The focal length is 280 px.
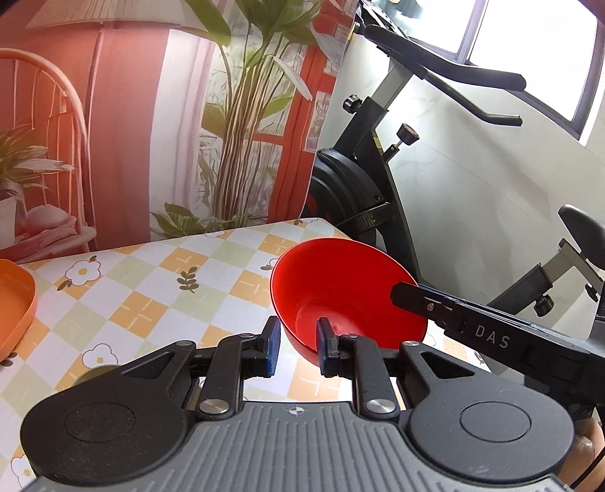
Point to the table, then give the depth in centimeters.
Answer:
(159, 288), 34.2 centimeters

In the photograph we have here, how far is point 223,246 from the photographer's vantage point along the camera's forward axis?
44.5 cm

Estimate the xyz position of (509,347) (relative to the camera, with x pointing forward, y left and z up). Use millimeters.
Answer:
(103, -102, -44)

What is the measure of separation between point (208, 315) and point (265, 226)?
23.9cm

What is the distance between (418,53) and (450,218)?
25.17 inches

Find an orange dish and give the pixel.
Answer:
(13, 303)

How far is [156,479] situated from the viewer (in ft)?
0.11

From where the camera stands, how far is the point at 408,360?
0.08 meters

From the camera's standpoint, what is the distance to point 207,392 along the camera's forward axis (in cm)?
6.5

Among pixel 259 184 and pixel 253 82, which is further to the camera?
pixel 259 184

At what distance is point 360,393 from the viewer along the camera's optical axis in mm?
65

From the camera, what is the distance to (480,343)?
12.2 cm

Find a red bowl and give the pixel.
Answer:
(340,288)

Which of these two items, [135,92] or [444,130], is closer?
[135,92]

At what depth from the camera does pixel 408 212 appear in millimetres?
963

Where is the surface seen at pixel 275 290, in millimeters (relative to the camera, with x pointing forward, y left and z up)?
(186, 14, -23)

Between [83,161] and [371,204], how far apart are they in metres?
0.66

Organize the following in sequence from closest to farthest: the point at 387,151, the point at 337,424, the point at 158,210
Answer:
the point at 337,424 → the point at 158,210 → the point at 387,151

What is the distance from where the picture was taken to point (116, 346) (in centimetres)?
25.8

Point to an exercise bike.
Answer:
[363, 182]

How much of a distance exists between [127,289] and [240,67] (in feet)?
1.35
